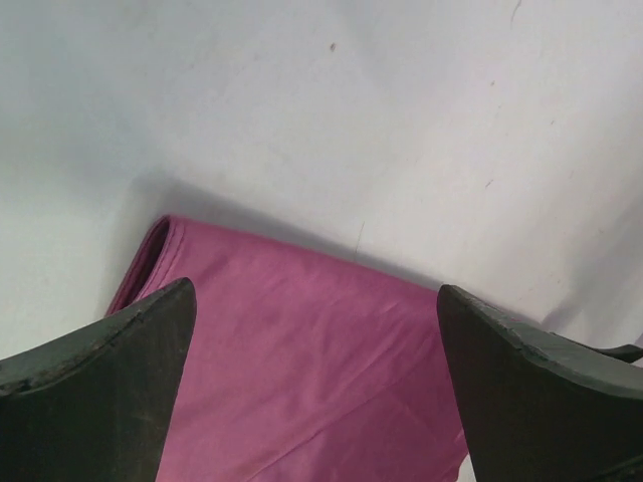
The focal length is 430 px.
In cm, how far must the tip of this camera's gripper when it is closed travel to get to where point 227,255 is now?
5.8

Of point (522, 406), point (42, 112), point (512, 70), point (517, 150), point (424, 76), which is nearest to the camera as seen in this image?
point (522, 406)

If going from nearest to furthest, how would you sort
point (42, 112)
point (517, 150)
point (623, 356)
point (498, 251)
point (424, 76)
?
1. point (42, 112)
2. point (424, 76)
3. point (517, 150)
4. point (498, 251)
5. point (623, 356)

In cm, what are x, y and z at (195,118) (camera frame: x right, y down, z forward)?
(-4.6, -4.4, 15.6)

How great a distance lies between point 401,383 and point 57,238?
277mm

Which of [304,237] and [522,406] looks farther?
[304,237]

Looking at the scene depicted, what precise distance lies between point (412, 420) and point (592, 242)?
27.0cm

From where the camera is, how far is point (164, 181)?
0.160m

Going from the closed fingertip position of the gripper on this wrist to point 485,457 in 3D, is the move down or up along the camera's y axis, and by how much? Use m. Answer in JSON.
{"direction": "down", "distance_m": 0.036}

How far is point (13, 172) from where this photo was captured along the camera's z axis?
0.131 metres

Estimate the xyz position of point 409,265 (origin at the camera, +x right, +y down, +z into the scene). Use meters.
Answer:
(0.056, 0.016, 0.278)

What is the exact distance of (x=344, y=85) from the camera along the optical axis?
187 millimetres

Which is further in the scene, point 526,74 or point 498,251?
point 498,251

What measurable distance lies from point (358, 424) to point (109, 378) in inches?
11.04

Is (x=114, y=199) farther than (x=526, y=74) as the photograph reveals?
No

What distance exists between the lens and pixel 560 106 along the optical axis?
0.298 metres

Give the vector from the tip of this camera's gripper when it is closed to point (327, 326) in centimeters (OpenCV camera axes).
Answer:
(0.6, 3.2, 10.6)

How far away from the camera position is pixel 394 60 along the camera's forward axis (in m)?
0.197

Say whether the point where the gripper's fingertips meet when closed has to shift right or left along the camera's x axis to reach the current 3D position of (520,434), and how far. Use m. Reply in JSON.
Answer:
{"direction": "right", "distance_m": 0.044}

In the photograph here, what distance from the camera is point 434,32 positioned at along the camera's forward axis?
20.3 cm

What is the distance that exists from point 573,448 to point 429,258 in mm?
222

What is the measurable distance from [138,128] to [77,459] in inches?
4.14

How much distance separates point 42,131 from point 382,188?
15.5 cm

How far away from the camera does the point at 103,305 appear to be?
168 mm

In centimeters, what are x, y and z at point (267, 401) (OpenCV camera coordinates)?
(-3.2, 9.5, 25.6)

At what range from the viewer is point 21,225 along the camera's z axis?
13.9 centimetres

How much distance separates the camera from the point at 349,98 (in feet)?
0.629
